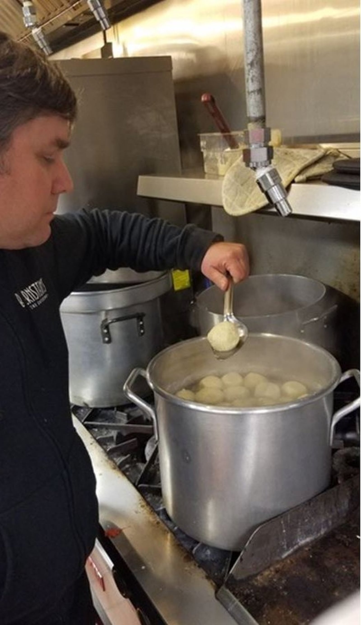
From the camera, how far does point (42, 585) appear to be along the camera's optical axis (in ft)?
2.60

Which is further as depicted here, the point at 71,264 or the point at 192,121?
the point at 192,121

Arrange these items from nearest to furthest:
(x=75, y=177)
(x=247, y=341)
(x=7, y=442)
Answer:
1. (x=7, y=442)
2. (x=247, y=341)
3. (x=75, y=177)

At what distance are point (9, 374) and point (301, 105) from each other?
87 cm

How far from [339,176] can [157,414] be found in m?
0.46

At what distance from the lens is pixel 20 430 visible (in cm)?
76

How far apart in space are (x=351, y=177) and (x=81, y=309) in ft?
2.24

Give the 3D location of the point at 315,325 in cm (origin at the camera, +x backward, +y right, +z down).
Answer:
(-106, 27, 3)

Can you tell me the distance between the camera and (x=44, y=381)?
83cm

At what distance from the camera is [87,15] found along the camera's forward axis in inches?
71.2

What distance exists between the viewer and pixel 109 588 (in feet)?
3.35

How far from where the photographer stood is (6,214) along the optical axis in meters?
0.69

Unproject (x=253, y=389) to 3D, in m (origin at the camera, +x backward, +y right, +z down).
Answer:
(-0.96, 0.13, 0.14)

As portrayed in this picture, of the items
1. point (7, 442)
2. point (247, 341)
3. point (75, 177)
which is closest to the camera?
point (7, 442)

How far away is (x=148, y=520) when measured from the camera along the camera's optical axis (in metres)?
0.92

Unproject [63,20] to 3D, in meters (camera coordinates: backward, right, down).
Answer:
(-1.78, -0.39, -0.98)

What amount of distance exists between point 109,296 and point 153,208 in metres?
0.42

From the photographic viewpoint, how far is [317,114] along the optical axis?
1.15 meters

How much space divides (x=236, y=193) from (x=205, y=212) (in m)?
0.66

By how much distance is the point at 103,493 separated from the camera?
39.9 inches

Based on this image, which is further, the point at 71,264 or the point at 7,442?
the point at 71,264

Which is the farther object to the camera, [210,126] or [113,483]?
[210,126]

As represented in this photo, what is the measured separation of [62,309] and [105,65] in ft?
2.12
